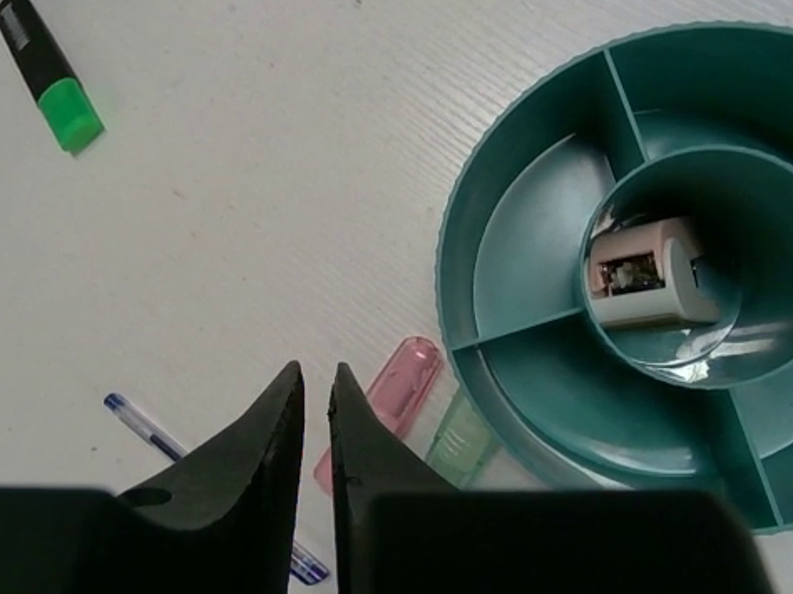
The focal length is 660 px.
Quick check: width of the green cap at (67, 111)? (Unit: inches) Roughly 1.0 in.
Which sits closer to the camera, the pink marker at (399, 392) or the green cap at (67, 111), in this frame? The pink marker.
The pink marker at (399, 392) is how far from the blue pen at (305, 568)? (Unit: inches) Roughly 3.9 in.
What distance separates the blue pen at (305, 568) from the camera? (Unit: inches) Roughly 12.4 in.
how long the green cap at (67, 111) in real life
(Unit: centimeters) Roughly 3.8 cm.
